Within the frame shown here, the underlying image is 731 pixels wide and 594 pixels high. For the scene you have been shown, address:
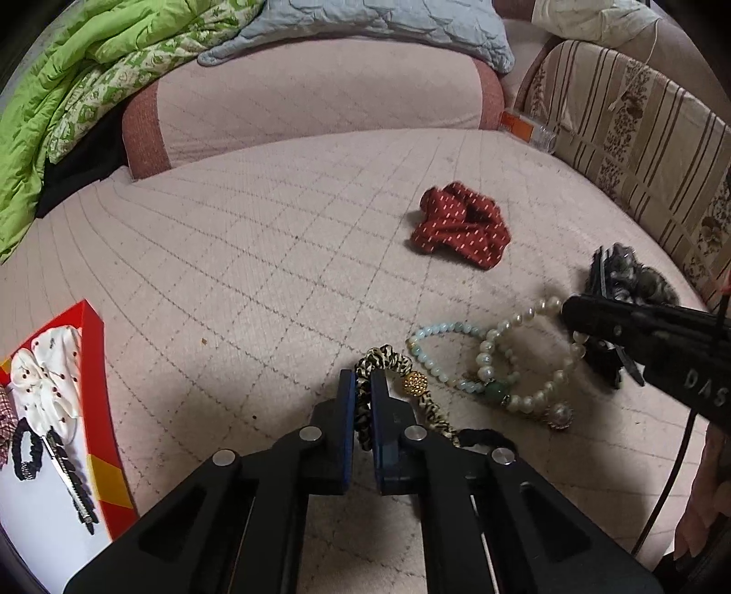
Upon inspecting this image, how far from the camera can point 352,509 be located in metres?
0.104

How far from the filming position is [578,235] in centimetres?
25.2

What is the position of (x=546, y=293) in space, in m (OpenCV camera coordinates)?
(0.150, -0.010, 0.195)

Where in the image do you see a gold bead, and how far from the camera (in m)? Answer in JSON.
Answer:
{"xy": [414, 383], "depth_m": 0.139}

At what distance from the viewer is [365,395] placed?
0.382ft

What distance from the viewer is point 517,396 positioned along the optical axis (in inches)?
5.33

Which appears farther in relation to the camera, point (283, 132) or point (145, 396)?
point (283, 132)

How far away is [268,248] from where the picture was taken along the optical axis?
0.207m

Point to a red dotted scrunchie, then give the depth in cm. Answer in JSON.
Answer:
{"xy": [458, 229], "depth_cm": 19.7}

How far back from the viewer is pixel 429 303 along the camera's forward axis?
184 millimetres

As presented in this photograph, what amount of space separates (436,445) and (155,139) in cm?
53.5

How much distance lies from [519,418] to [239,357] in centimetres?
16.5

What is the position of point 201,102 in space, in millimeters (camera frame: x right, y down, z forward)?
(-258, -324, 303)

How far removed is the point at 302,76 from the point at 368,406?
0.483 meters

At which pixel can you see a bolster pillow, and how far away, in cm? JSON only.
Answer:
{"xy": [320, 96], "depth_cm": 36.8}

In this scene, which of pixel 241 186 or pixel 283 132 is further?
pixel 283 132

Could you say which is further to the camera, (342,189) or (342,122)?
(342,122)

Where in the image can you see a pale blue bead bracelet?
[437,330]

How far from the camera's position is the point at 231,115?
0.338m

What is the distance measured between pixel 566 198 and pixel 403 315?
346mm

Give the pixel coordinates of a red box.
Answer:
(98, 411)

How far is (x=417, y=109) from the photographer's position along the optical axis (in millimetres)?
429

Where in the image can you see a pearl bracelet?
(526,401)
